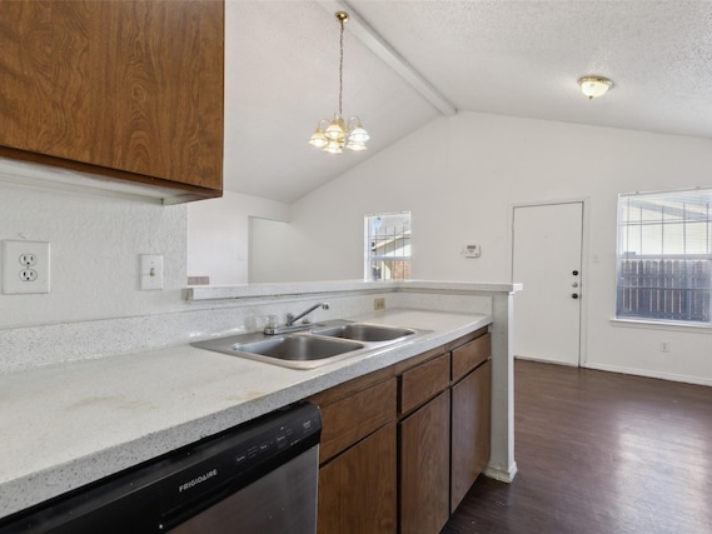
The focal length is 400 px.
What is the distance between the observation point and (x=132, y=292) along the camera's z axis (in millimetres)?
1237

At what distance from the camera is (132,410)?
0.77 meters

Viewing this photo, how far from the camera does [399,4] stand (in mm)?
2939

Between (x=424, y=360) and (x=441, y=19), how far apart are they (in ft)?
8.41

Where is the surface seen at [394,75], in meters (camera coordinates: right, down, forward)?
(0.45, -2.22, 4.59)

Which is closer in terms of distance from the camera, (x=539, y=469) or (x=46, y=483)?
(x=46, y=483)

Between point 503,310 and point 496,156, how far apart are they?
3.54 meters

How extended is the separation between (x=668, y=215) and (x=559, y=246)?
1082 millimetres

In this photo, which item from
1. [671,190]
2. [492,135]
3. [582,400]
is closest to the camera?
[582,400]

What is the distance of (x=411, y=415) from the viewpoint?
1.42 metres

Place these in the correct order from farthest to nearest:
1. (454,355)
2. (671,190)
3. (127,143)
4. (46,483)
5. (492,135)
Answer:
(492,135) > (671,190) > (454,355) > (127,143) > (46,483)

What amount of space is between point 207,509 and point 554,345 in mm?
4823

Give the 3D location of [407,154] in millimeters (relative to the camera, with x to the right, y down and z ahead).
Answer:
(784, -1710, 6008)

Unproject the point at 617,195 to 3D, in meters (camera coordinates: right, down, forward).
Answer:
(2.89, -0.79, 4.32)

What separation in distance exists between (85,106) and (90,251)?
0.48 metres

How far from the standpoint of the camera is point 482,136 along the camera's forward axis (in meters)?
5.23

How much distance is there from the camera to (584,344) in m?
4.51

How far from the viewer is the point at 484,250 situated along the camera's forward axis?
5250mm

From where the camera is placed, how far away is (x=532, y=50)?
9.43 feet

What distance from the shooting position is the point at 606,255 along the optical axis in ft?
14.4

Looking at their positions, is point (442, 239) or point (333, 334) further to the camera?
point (442, 239)

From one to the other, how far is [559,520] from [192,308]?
191 cm

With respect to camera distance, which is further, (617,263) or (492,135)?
(492,135)
